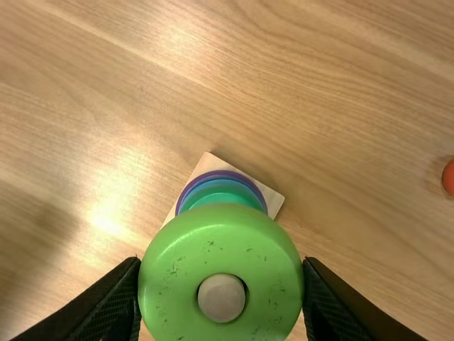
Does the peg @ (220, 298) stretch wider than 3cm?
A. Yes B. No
B.
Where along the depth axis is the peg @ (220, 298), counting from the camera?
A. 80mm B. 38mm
A.
